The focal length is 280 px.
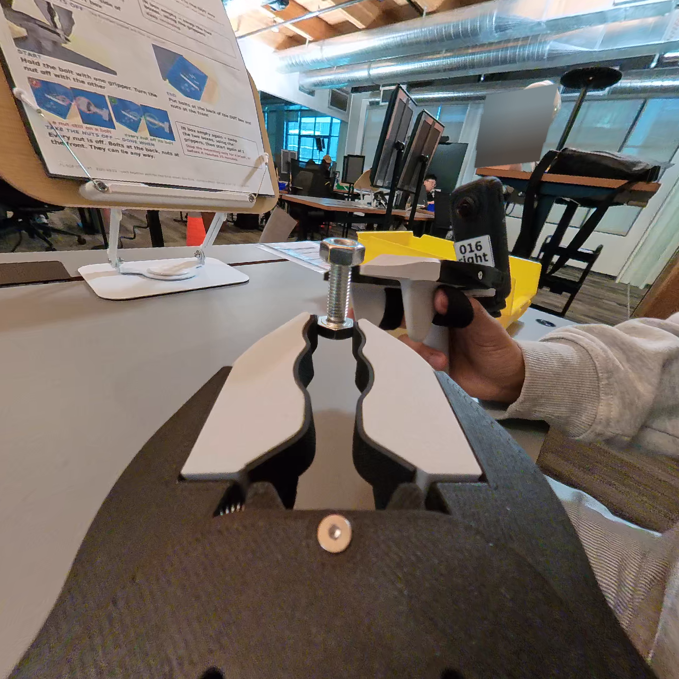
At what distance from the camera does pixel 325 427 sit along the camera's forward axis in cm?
24.0

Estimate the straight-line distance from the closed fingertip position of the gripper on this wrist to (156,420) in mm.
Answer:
176

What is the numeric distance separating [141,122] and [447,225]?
3.715 metres

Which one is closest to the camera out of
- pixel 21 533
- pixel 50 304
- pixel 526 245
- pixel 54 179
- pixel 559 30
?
pixel 21 533

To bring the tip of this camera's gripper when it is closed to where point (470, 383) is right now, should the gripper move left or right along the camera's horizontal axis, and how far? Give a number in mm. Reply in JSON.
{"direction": "right", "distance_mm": 122}

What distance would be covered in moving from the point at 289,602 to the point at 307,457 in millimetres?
33

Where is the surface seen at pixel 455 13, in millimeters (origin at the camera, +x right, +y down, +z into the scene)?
(1505, -4222, 3691)

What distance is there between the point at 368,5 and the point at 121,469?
672.5 centimetres

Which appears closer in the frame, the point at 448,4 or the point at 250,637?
the point at 250,637

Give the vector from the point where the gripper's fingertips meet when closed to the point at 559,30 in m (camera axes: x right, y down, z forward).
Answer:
(2.575, -3.611, 3.191)

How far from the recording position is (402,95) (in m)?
1.016

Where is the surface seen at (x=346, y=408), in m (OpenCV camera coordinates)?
(0.007, 0.064, 0.263)

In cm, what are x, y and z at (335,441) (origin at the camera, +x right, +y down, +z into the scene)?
(-0.3, 8.2, 22.8)

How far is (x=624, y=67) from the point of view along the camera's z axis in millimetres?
4093

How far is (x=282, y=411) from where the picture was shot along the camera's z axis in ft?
0.257

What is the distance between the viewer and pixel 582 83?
2.283 meters

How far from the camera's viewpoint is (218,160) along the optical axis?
1.354 ft

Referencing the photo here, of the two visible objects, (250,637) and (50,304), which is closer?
(250,637)

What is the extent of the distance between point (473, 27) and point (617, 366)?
5499 mm

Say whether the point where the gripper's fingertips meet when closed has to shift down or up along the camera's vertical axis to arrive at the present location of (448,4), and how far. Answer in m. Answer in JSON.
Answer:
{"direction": "up", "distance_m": 4.826}

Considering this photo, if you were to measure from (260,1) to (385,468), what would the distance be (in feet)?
18.057

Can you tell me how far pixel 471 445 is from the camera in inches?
2.72

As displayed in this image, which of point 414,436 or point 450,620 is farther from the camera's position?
point 414,436

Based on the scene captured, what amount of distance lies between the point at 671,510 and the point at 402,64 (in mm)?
6614

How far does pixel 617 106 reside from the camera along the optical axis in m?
4.776

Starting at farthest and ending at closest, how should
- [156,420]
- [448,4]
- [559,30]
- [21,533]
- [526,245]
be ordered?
[448,4] > [559,30] > [526,245] > [156,420] > [21,533]

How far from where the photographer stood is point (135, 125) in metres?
0.339
